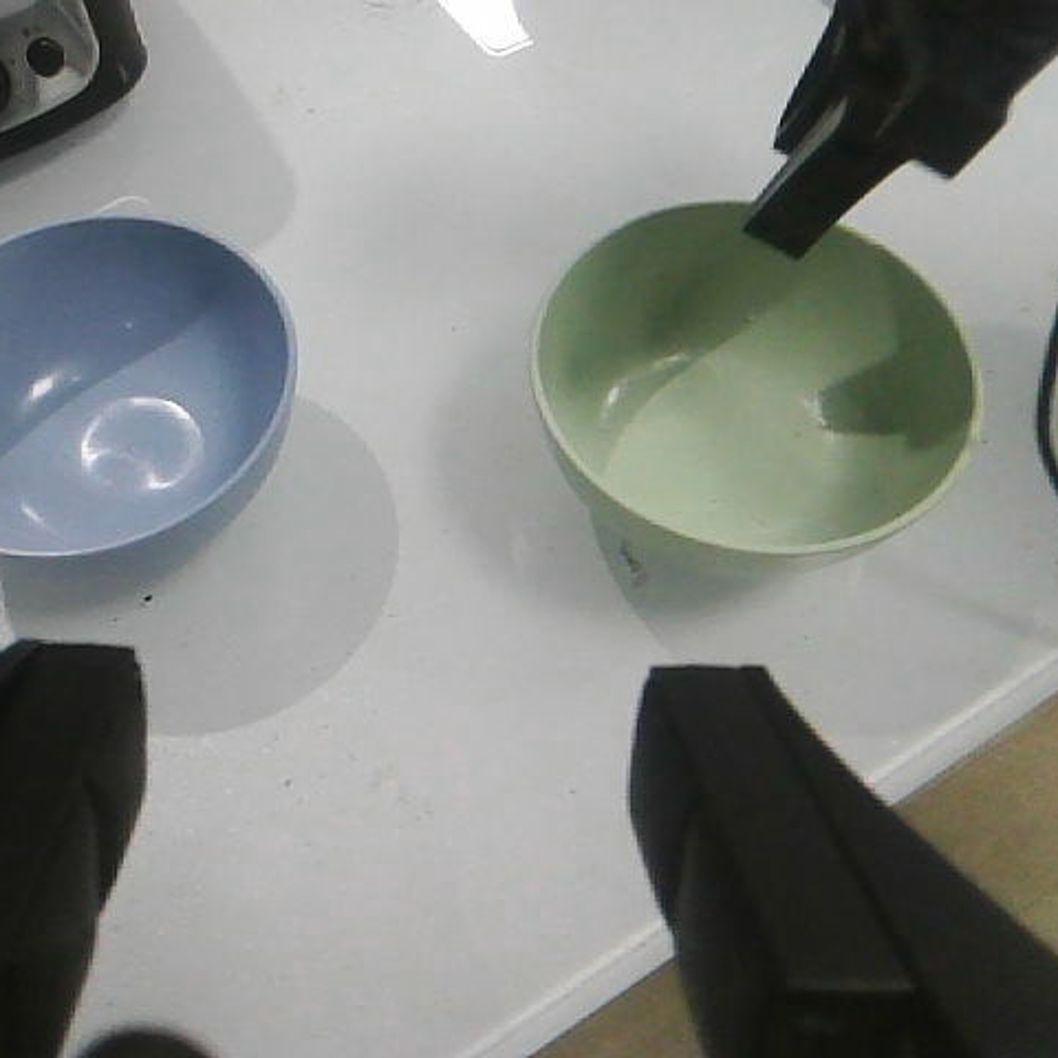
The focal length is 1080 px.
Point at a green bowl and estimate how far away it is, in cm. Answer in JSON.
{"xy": [759, 408], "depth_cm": 39.1}
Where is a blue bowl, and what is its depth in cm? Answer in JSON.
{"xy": [82, 391], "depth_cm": 40.5}
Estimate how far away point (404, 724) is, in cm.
34.0
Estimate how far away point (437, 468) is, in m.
0.39
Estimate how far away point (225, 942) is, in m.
0.31
